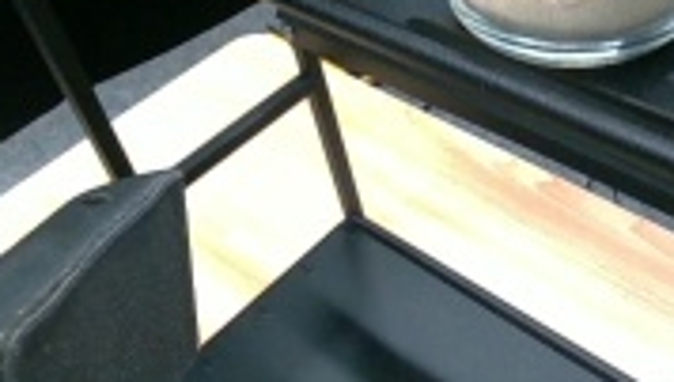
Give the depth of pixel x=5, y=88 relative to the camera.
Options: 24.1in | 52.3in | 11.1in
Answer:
52.3in
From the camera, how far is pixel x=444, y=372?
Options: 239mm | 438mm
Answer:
438mm
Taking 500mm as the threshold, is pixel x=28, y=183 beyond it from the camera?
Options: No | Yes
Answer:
Yes
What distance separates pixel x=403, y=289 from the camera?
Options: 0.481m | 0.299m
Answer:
0.481m
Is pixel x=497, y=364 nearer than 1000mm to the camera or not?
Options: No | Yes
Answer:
Yes
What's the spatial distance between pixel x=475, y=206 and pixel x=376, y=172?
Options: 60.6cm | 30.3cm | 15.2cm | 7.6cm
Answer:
7.6cm
